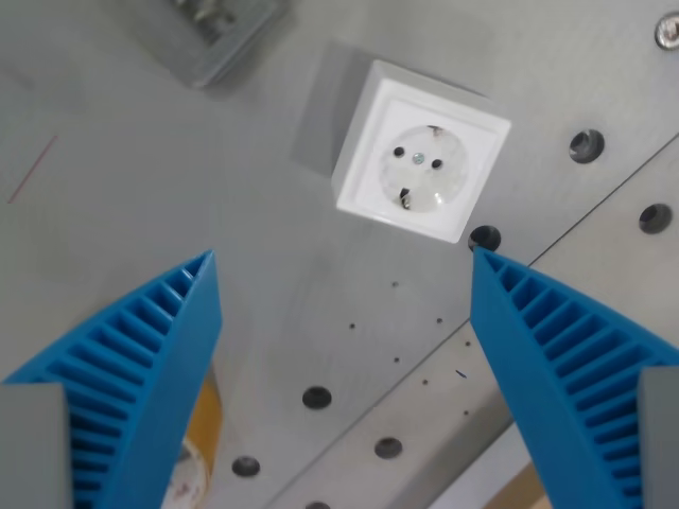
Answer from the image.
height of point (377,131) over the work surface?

4.9 centimetres

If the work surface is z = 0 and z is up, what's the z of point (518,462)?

3.4 centimetres

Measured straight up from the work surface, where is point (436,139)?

4.1 centimetres

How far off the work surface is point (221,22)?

1.5 centimetres

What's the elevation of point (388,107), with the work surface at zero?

4.9 centimetres

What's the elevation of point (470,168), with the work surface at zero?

5.1 centimetres

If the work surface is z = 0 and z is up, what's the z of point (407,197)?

4.2 centimetres

